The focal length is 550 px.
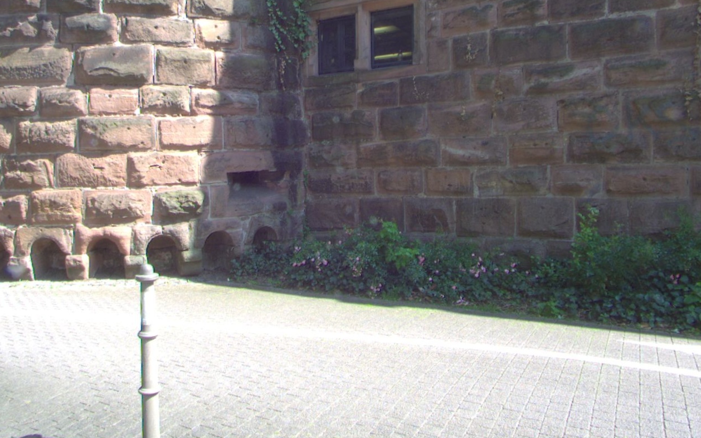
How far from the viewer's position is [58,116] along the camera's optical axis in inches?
249

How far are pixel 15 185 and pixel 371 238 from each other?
448 centimetres

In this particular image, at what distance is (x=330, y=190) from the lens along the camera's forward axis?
7.93 metres

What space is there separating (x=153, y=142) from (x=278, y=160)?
1.77 meters

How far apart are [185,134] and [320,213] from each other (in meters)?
2.30

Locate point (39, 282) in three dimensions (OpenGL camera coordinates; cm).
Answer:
(-385, -77, -647)

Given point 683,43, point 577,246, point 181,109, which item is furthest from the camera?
point 181,109

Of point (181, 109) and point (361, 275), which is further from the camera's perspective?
point (181, 109)

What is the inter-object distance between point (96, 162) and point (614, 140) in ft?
19.8

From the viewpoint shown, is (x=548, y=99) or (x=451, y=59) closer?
(x=548, y=99)

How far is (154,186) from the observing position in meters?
6.69

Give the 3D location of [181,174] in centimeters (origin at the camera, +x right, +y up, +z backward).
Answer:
(-214, 54, -675)

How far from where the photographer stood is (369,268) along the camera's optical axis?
655 cm

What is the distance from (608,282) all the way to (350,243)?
3.42m

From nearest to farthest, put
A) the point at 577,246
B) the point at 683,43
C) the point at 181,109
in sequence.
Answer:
1. the point at 577,246
2. the point at 683,43
3. the point at 181,109

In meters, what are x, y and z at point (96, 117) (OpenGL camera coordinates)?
(-3.11, 1.18, -6.35)

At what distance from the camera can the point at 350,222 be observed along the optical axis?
786 centimetres

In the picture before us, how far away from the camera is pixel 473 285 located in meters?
6.17

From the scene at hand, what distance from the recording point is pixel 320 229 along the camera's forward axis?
8075mm

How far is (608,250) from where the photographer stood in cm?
623

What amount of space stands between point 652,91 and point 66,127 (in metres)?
6.71

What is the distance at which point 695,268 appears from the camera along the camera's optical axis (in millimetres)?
5426

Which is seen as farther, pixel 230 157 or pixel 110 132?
pixel 230 157
